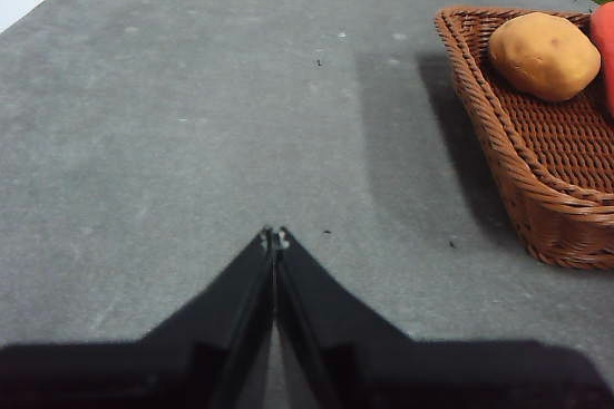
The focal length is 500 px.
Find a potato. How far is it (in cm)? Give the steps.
Location: (547, 58)
Opposite edges: (508, 20), (579, 91)
Span in pixels = √((579 − 508)² + (91 − 20)²) = 100 px
Actual span ≈ 8.0 cm
Distance = focal length × actual span / span in pixels = 500 × 8.0 / 100 = 40.0 cm
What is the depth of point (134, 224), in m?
0.304
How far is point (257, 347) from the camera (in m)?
0.104
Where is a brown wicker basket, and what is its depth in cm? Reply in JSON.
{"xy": [554, 155], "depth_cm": 35.8}
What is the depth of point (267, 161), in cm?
36.3
